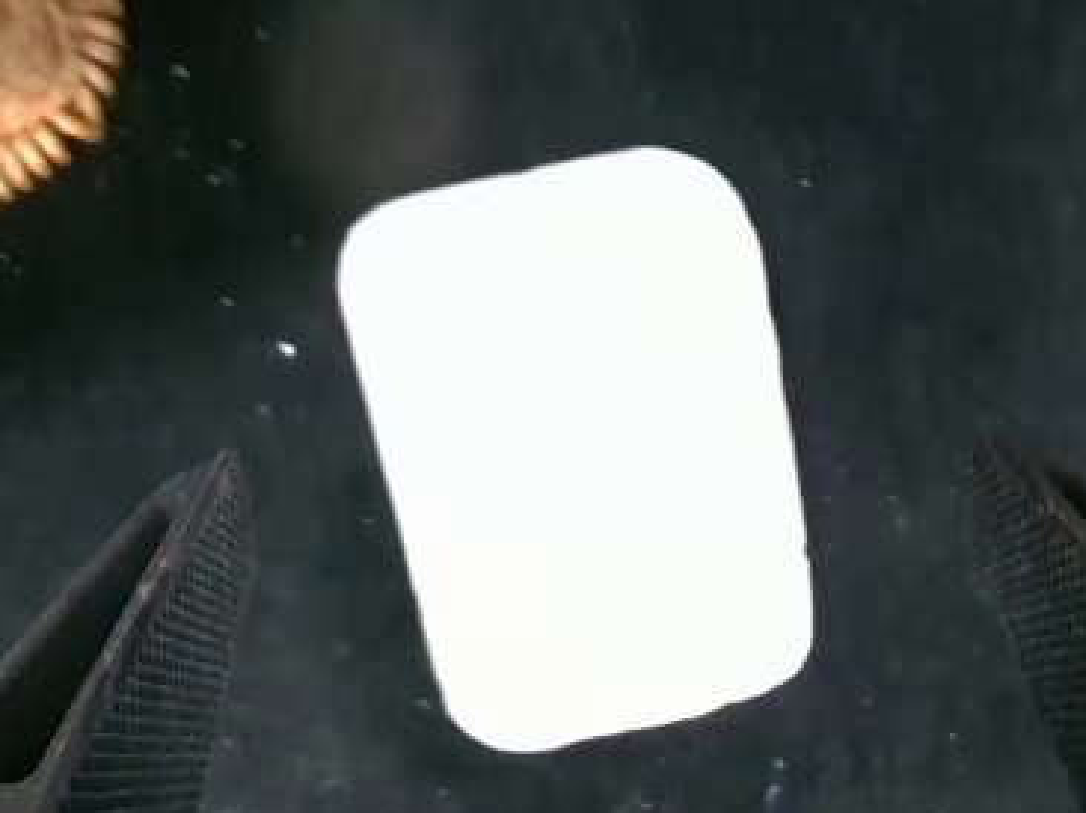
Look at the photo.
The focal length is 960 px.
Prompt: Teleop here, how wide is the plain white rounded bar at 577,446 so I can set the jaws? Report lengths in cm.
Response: Best guess: 6.0 centimetres.

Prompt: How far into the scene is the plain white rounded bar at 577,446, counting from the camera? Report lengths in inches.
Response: 5.5 inches or so.

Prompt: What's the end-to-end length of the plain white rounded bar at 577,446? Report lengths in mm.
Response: Roughly 86 millimetres at its longest.

